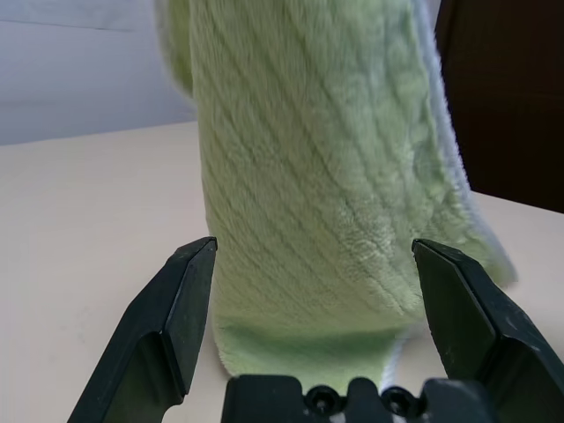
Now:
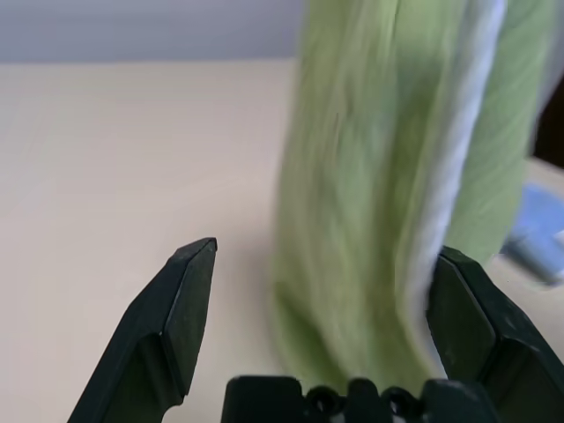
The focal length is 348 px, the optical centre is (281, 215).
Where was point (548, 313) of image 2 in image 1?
hidden
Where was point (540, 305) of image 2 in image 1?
hidden
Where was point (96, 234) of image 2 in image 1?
[10, 311]
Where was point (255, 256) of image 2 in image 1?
hidden
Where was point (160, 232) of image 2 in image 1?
[84, 293]
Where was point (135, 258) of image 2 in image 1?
[60, 323]
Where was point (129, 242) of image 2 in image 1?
[51, 310]
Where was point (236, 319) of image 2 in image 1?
hidden
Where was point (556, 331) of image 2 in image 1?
hidden
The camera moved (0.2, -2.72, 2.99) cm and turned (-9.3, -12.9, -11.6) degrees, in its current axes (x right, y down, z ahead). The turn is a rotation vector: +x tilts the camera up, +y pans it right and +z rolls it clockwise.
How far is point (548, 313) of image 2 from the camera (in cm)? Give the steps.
Same point in image 1: hidden, so can't triangulate
Depth by eye ≈ 29.6 cm
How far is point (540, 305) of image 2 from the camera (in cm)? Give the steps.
Same point in image 1: hidden, so can't triangulate
Depth by eye ≈ 30.1 cm
